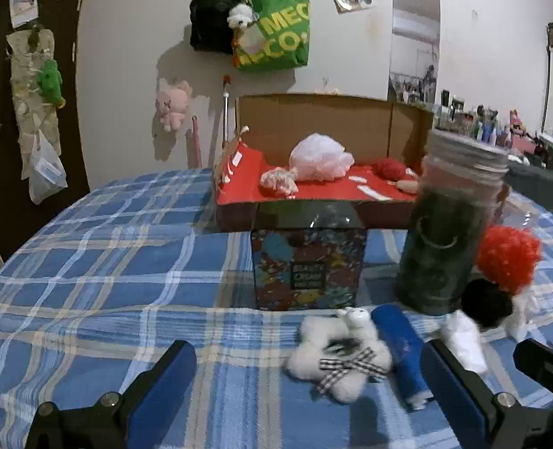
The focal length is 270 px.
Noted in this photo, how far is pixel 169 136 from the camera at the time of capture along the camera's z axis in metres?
1.342

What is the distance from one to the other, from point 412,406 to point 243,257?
17.8 centimetres

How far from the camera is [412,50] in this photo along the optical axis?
1.118m

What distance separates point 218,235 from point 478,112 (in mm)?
1647

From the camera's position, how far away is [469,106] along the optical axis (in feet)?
4.014

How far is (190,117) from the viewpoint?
4.264 ft

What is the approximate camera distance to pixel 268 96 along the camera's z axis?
448mm

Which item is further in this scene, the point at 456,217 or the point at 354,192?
the point at 354,192

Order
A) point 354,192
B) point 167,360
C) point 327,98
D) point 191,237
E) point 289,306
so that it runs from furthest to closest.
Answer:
point 327,98
point 354,192
point 191,237
point 289,306
point 167,360

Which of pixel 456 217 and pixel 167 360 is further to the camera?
pixel 456 217

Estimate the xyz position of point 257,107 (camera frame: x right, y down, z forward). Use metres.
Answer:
(-0.037, -0.211, 0.456)

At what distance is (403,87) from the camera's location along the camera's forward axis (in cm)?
121.9

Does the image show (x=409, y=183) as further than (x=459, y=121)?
No

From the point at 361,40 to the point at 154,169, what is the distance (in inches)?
50.89

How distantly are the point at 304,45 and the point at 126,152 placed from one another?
3.563ft

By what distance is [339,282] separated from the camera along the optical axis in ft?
0.552

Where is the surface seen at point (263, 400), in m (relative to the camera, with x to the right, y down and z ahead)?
(-0.009, 0.091, 0.121)

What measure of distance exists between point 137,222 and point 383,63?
4.588 feet

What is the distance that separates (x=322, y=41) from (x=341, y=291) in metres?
1.379

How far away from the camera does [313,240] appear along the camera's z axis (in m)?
0.155

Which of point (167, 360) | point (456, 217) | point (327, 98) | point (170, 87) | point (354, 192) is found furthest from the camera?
point (170, 87)

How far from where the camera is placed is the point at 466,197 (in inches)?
5.16

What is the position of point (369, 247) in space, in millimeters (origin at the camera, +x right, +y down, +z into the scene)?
(88, 20, 249)
